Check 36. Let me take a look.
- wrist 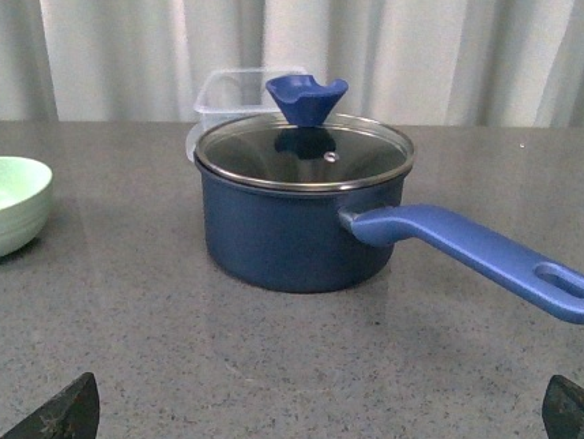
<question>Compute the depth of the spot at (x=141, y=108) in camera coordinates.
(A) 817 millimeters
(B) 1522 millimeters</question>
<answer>(A) 817 millimeters</answer>
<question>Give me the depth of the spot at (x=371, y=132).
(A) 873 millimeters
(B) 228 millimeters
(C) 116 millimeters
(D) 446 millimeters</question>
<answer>(D) 446 millimeters</answer>
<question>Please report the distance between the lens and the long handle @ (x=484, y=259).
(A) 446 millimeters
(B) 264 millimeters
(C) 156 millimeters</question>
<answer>(B) 264 millimeters</answer>
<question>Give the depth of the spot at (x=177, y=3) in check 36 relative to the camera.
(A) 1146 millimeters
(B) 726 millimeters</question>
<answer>(B) 726 millimeters</answer>
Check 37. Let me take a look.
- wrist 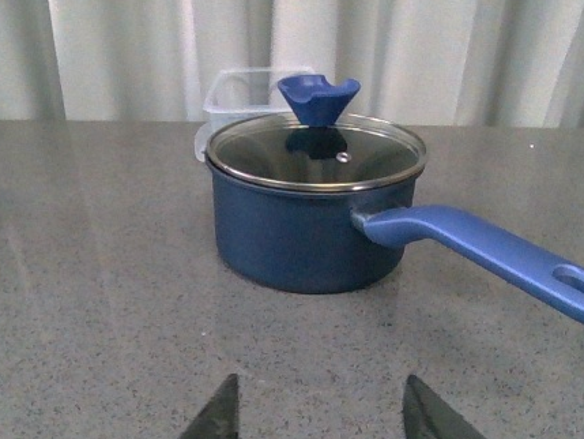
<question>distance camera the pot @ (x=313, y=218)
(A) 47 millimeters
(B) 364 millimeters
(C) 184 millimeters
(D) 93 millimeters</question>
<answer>(B) 364 millimeters</answer>
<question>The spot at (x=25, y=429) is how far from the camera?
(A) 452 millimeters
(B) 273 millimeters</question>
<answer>(B) 273 millimeters</answer>
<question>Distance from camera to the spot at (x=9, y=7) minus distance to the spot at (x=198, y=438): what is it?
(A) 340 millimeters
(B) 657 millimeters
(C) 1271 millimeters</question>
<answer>(B) 657 millimeters</answer>
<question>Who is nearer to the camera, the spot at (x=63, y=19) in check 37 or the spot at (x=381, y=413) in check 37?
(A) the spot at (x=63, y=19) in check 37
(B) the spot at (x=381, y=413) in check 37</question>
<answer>(B) the spot at (x=381, y=413) in check 37</answer>
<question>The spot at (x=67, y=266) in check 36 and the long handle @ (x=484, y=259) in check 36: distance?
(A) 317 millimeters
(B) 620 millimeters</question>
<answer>(A) 317 millimeters</answer>
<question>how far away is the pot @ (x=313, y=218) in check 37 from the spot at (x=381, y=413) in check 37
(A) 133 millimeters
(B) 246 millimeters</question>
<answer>(A) 133 millimeters</answer>
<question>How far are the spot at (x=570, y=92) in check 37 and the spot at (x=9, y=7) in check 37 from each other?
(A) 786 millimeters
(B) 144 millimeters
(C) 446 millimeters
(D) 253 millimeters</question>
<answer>(A) 786 millimeters</answer>
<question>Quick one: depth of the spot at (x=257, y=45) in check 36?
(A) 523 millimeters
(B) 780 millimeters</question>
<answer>(B) 780 millimeters</answer>
